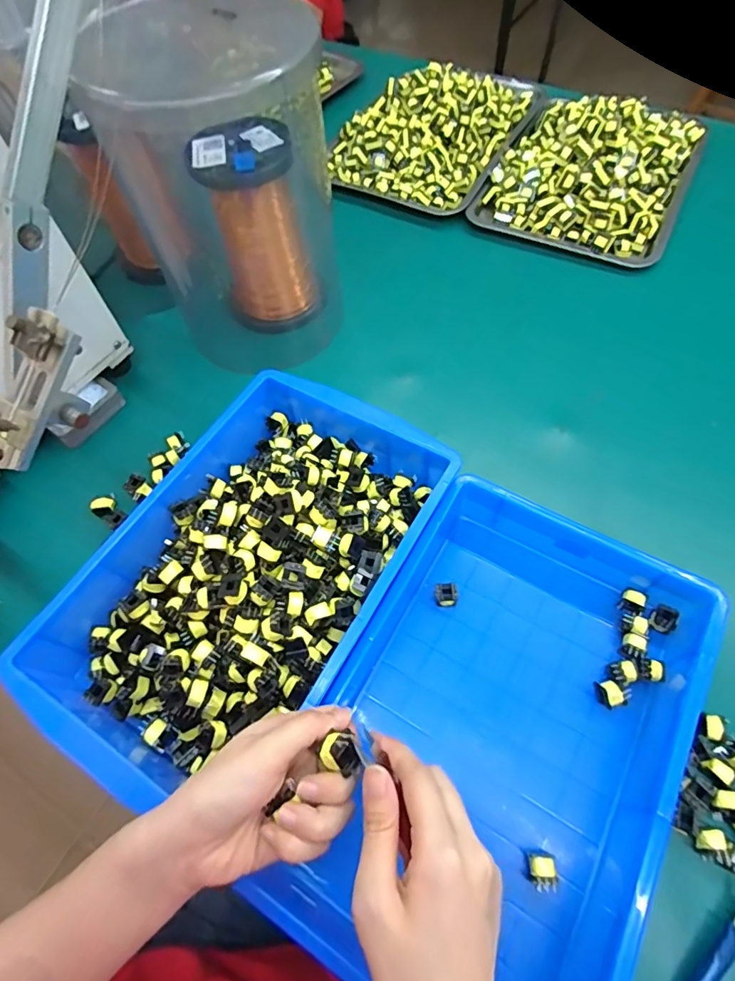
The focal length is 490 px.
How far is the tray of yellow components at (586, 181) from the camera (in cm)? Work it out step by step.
Endpoints: (492, 166), (673, 226)
Physical span ≈ 29.1 cm
Apparent span = √((673 - 492)² + (226 - 166)²) = 191 px
Distance = focal length · physical span / apparent span = 490 · 29.1 / 191 = 74.7 cm
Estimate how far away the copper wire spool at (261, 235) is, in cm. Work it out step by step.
Endpoints: (231, 121), (287, 328)
Physical span ≈ 26.3 cm
Apparent span = √((287 - 231)² + (328 - 121)²) = 214 px
Distance = focal length · physical span / apparent span = 490 · 26.3 / 214 = 60.2 cm
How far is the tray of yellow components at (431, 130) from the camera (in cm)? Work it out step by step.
Endpoints: (331, 182), (534, 92)
Physical span ≈ 36.9 cm
Apparent span = √((534 - 331)² + (182 - 92)²) = 222 px
Distance = focal length · physical span / apparent span = 490 · 36.9 / 222 = 81.4 cm
